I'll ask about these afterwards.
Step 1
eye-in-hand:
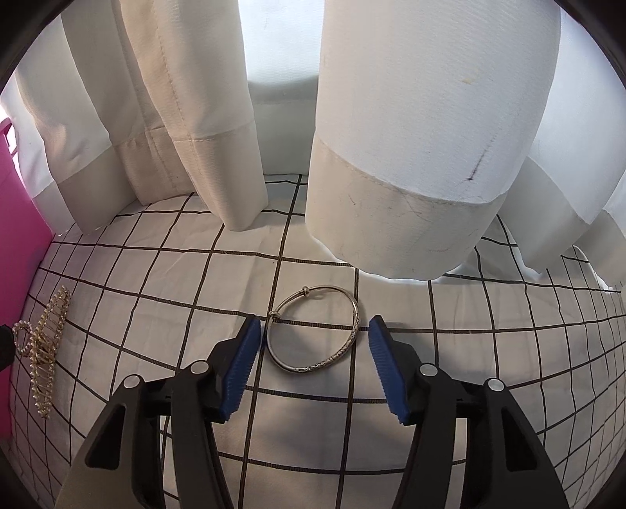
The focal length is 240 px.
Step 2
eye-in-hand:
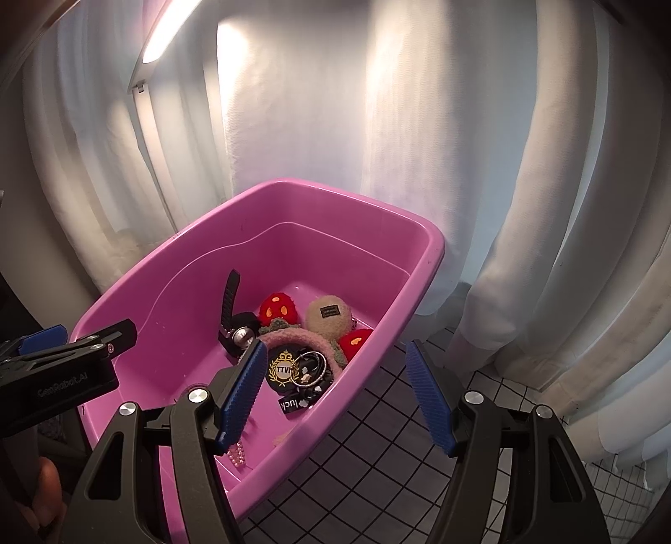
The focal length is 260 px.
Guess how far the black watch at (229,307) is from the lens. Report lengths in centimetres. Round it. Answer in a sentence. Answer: The picture puts the black watch at (229,307) at a depth of 30 cm.
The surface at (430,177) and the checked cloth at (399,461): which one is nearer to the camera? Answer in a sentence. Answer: Out of the surface at (430,177) and the checked cloth at (399,461), closest to the camera is the surface at (430,177).
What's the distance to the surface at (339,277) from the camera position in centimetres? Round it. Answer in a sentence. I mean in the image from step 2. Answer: The distance between the lens and the surface at (339,277) is 34 cm.
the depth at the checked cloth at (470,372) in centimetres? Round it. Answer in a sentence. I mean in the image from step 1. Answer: The estimated depth of the checked cloth at (470,372) from the camera is 11 cm.
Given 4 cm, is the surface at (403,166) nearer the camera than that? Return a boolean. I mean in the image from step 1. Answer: false
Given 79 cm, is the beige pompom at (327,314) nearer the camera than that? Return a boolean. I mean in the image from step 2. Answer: true
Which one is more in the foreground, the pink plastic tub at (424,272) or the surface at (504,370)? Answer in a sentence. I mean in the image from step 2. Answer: Out of the pink plastic tub at (424,272) and the surface at (504,370), closest to the camera is the pink plastic tub at (424,272).
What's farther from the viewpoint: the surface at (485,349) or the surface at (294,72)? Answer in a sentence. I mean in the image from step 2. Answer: Depth comparison of the surface at (485,349) and the surface at (294,72): the farther is the surface at (485,349).
